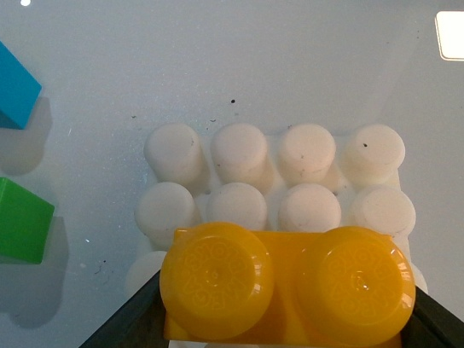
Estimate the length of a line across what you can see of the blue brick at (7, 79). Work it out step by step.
Physical size ≈ 4.2 cm
Edge pixels: (7, 48), (7, 128)
Apparent size = 128 - 48 = 80 px
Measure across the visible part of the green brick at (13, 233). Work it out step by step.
Physical size ≈ 3.7 cm
Edge pixels: (13, 182), (13, 263)
Apparent size = 263 - 182 = 81 px
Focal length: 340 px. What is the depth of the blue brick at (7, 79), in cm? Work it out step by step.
Distance = focal length · physical size / apparent size = 340 · 4.2 / 80 = 17.9 cm
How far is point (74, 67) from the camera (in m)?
0.212
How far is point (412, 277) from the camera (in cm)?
7.4
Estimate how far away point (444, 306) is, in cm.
15.5
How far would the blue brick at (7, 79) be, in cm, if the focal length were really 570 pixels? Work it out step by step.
Distance = focal length · physical size / apparent size = 570 · 4.2 / 80 = 29.9 cm
